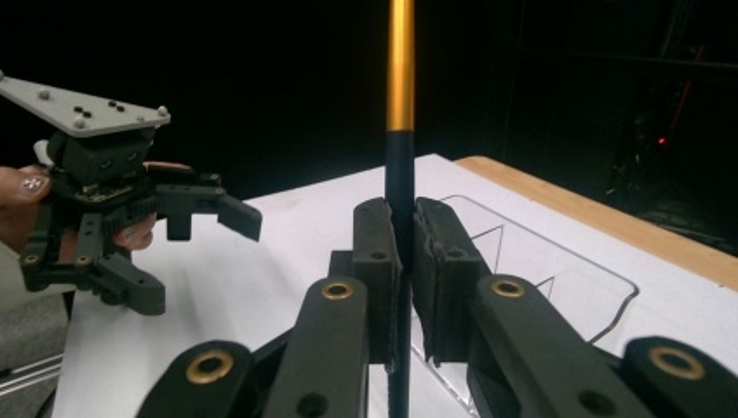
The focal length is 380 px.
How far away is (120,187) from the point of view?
0.26 meters

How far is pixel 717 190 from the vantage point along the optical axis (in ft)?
4.77

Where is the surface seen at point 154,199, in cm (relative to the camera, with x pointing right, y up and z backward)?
(-15.4, 0.7, -27.1)

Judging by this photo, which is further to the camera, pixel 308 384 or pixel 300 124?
pixel 300 124

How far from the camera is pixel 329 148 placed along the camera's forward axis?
108.5cm

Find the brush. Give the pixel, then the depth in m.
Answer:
(401, 166), 0.097 m

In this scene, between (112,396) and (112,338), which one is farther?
(112,338)

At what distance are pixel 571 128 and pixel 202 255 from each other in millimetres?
1544

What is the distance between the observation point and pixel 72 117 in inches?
8.84

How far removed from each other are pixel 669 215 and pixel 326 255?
76.99 inches

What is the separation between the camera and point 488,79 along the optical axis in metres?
1.37

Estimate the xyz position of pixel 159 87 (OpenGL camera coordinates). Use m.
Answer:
(-0.443, 0.257, -0.798)

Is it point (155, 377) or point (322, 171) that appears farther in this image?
point (322, 171)

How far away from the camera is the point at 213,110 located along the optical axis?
87.5 cm

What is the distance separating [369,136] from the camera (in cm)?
114.7

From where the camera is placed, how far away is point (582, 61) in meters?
1.13

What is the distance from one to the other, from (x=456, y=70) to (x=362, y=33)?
0.45 metres

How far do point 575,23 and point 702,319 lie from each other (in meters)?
1.37
